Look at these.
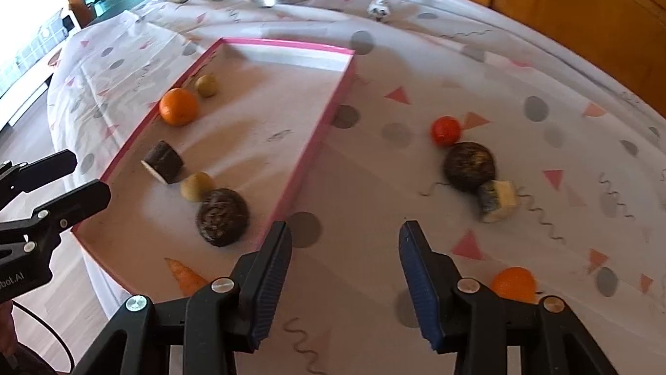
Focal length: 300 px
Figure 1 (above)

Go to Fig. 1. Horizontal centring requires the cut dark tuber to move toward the right.
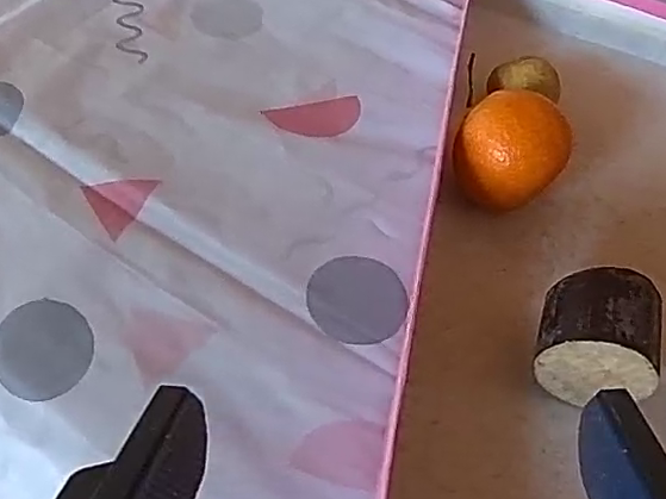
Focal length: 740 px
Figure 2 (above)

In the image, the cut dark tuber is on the right.
